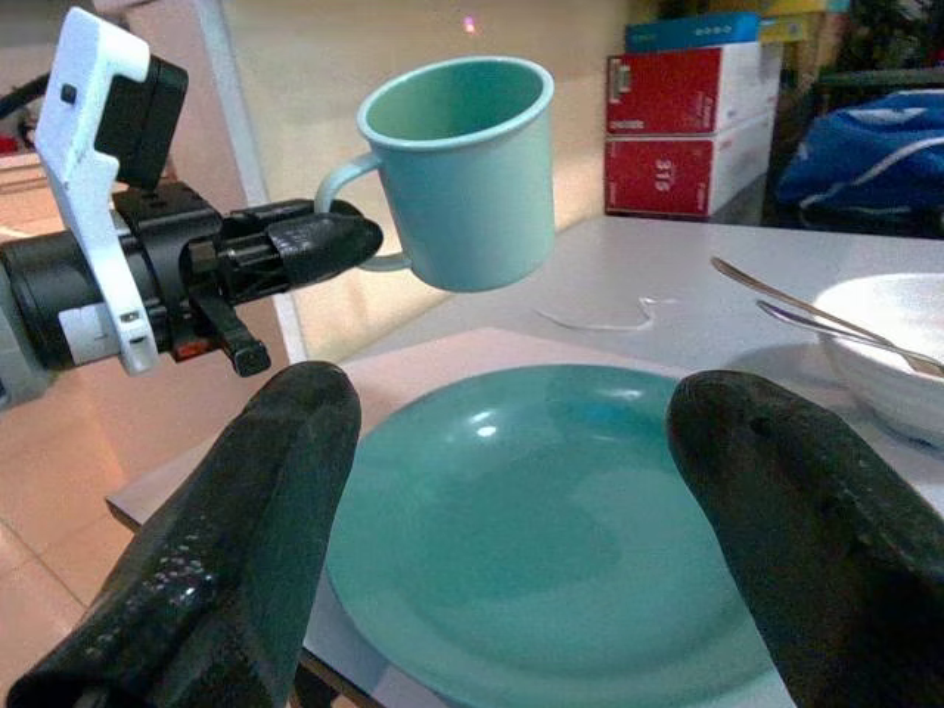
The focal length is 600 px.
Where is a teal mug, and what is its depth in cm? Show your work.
Pixel: (483, 224)
Opposite edges: (327, 175), (550, 173)
Apparent size = √((550 - 327)² + (175 - 173)²) = 223 px
Real size ≈ 9.0 cm
Distance = focal length · real size / apparent size = 600 · 9.0 / 223 = 24.2 cm
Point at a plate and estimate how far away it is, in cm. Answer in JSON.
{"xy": [525, 553], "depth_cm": 26.6}
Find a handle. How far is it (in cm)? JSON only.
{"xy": [381, 264], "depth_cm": 27.0}
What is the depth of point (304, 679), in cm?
23.2
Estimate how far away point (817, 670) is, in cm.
6.8
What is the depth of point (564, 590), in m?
0.246
